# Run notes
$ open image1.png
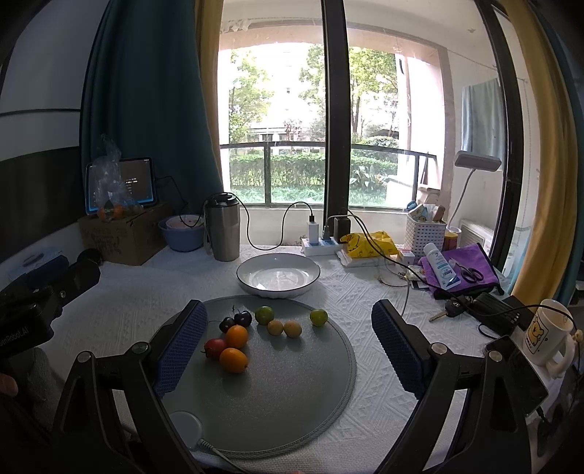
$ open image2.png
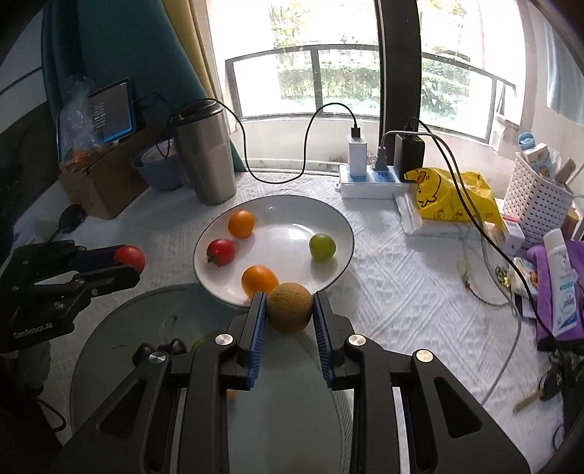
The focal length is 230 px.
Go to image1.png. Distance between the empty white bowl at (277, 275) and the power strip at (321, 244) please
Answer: 17.5 centimeters
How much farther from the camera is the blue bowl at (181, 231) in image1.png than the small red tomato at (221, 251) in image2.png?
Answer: 33.5 centimeters
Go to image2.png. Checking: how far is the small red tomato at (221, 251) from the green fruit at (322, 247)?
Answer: 10.9 centimeters
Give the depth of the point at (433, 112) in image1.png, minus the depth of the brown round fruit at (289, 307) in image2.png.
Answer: 150.7 centimeters
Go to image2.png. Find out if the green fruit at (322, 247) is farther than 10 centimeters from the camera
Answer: yes
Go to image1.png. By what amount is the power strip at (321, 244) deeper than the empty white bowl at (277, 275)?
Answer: 11.3 centimeters
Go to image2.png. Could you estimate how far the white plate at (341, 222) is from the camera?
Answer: 25.5 centimeters
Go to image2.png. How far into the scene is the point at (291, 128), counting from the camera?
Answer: 173.6 centimeters
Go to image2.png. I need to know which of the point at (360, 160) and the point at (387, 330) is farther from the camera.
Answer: the point at (360, 160)
